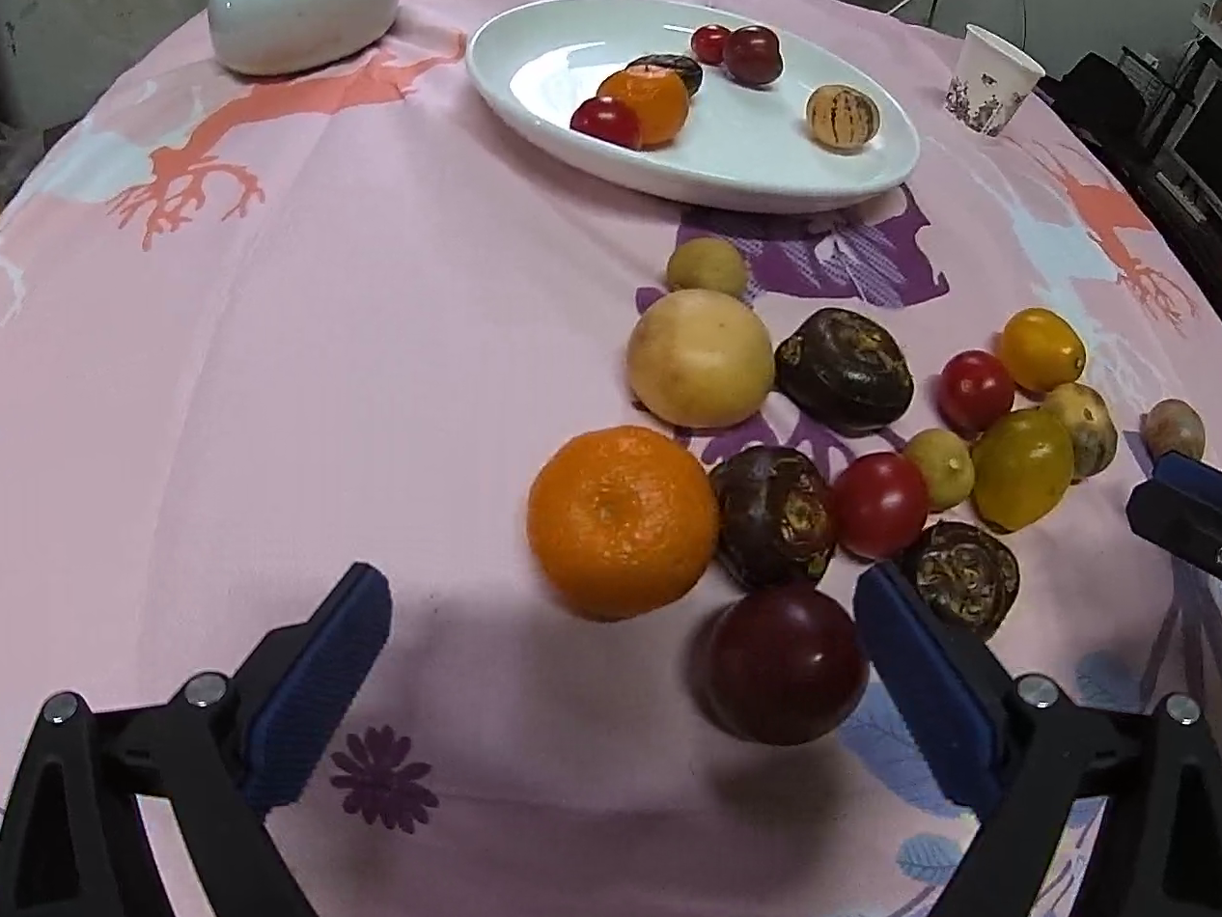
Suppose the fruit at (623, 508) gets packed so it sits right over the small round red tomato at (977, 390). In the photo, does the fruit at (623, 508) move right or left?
right
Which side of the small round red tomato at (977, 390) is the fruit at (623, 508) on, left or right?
left
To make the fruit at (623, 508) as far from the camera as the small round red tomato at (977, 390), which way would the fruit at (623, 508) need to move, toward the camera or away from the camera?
away from the camera
